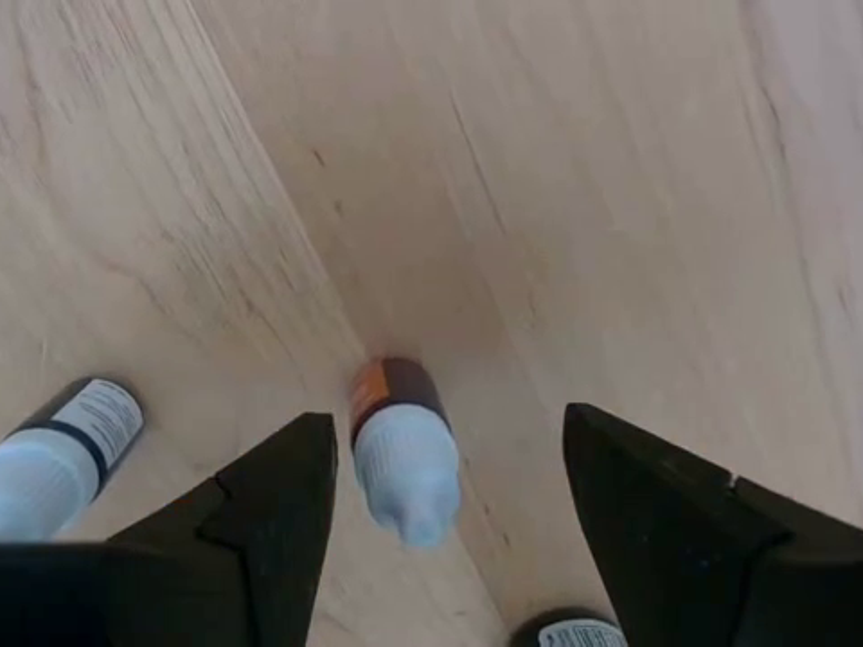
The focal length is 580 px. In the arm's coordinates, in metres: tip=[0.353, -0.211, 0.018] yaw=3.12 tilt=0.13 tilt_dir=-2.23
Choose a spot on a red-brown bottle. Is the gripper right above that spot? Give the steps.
Red-brown bottle: pixel (401, 448)
Where the gripper would land: (449, 417)
Offset right in the picture ~ -0.010 m
Offset up in the picture ~ -0.002 m
Picture right, in the arm's axes = (cos(yaw), sin(yaw)) = (cos(3.12), sin(3.12)) = (-1.000, 0.022)
Picture up, in the arm's axes = (-sin(yaw), cos(yaw)) = (-0.022, -1.000)
Move = offset right * picture right + offset up * picture up = -0.010 * (-1.000, 0.022) + (-0.002) * (-0.022, -1.000) = (0.010, 0.002) m
Target = tip + move = (0.353, -0.211) + (0.010, 0.002) = (0.363, -0.209) m
Length of the move = sqrt(0.010**2 + 0.002**2) = 0.010 m
Lined up (within 0.02 m)? 0.010 < 0.02, so yes
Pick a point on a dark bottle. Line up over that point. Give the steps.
Dark bottle: pixel (45, 469)
Where the gripper would land: (449, 417)
Offset right in the picture ~ -0.073 m
Offset up in the picture ~ -0.006 m
Picture right, in the arm's axes = (cos(yaw), sin(yaw)) = (cos(3.12), sin(3.12)) = (-1.000, 0.022)
Picture up, in the arm's axes = (-sin(yaw), cos(yaw)) = (-0.022, -1.000)
Move = offset right * picture right + offset up * picture up = -0.073 * (-1.000, 0.022) + (-0.006) * (-0.022, -1.000) = (0.073, 0.004) m
Target = tip + move = (0.353, -0.211) + (0.073, 0.004) = (0.426, -0.207) m
Length of the move = sqrt(0.073**2 + 0.004**2) = 0.073 m
Lined up before moving (within 0.02 m)? 0.073 >= 0.02, so no
